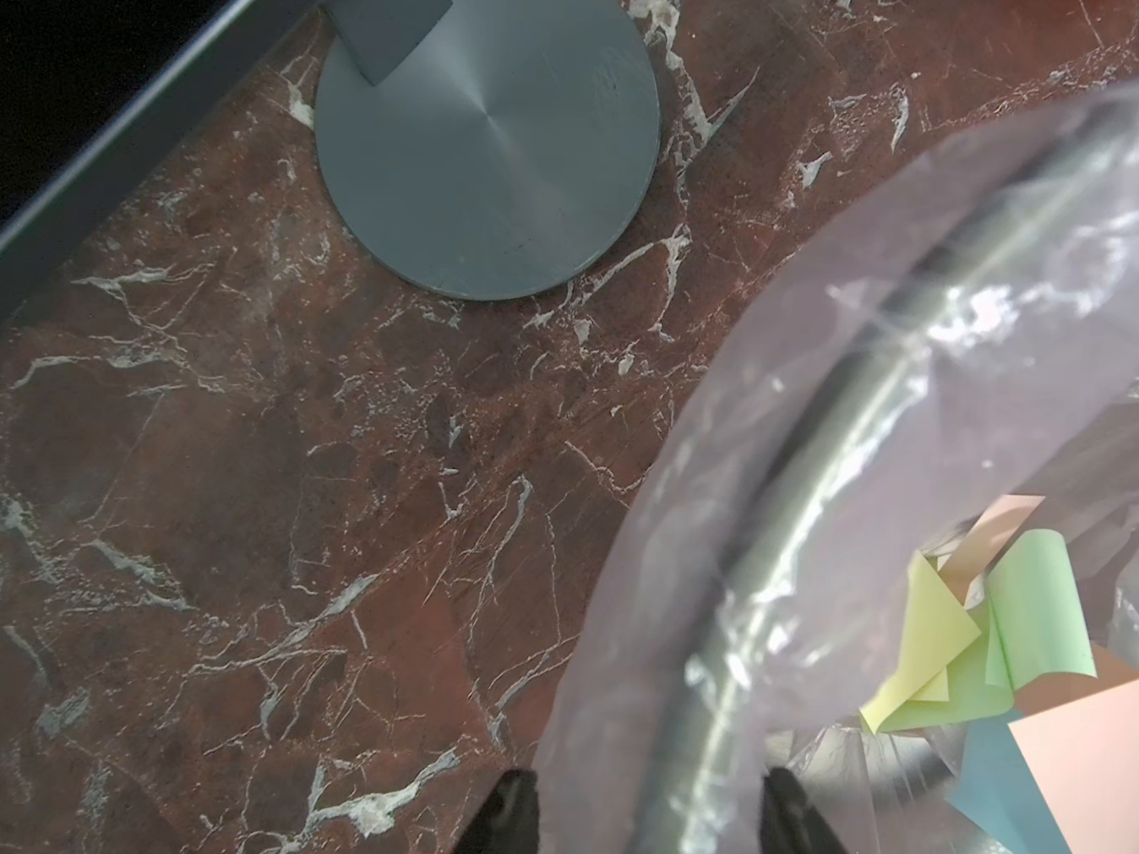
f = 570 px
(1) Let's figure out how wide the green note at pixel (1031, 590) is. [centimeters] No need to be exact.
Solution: 3 cm.
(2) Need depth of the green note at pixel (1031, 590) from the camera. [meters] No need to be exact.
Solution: 0.22 m.
